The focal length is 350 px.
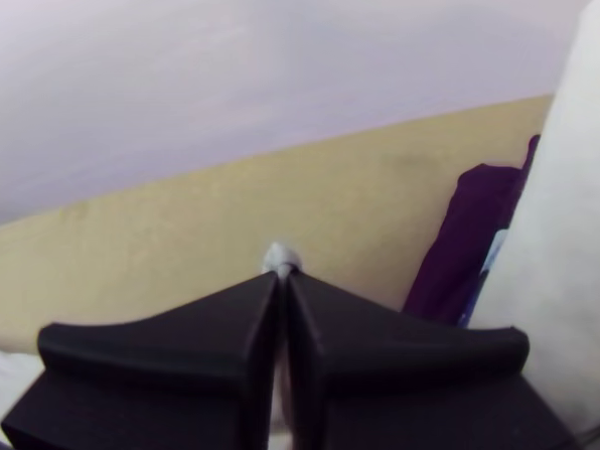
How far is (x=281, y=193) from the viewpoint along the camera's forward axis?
24.7 cm

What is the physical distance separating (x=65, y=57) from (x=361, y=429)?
0.40 meters

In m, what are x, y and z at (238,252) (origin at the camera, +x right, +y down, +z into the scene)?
(-0.042, 0.019, 0.231)

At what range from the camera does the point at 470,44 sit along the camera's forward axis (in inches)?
12.22

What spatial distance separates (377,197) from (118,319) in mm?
205

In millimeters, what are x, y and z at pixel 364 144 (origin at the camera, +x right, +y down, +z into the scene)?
(49, -60, 253)

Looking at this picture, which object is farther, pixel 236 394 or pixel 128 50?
pixel 128 50

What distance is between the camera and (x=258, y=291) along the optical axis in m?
0.08

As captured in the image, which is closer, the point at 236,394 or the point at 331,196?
the point at 236,394

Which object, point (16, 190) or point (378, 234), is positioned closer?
point (378, 234)

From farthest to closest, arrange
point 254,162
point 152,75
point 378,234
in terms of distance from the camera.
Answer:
point 152,75 → point 254,162 → point 378,234

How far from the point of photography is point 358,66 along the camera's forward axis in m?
0.33

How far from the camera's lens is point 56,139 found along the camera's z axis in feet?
1.17

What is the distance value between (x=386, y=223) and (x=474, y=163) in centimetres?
8.2

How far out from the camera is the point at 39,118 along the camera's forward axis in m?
0.33

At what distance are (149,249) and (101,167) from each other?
246 millimetres

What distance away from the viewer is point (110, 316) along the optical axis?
22.5 cm

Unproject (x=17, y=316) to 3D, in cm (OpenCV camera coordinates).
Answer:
(-26.8, 9.8, 24.2)

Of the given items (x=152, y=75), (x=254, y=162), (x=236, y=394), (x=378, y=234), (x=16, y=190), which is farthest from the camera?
(x=16, y=190)

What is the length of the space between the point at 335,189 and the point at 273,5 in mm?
181

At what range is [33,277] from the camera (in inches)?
10.23

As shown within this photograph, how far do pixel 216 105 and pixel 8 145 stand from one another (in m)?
0.32

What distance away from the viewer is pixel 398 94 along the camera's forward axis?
364mm
